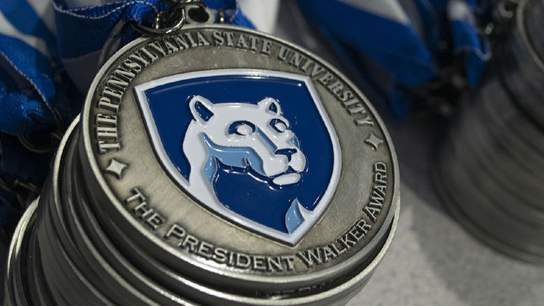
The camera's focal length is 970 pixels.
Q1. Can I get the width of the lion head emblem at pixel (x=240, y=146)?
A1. About 2.4 cm.

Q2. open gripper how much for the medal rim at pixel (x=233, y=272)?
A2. About 5.9 cm.

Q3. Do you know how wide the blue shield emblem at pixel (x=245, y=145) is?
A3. About 3.1 cm.

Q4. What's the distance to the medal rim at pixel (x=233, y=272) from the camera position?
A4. About 17.1 cm.

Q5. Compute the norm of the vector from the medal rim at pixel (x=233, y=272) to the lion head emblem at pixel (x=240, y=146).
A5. About 3.0 cm.

